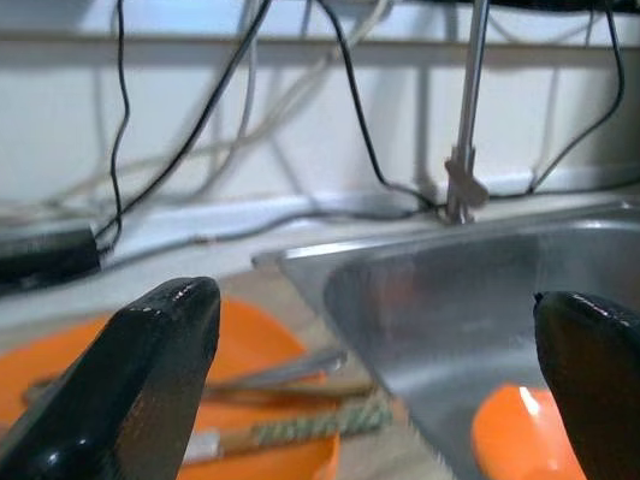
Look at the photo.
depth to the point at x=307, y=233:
21.1 inches
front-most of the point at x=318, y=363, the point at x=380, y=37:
The point at x=318, y=363
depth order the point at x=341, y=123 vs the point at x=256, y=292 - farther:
The point at x=341, y=123
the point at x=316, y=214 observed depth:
22.1 inches
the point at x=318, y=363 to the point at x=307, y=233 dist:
10.1 inches
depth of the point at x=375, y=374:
11.9 inches
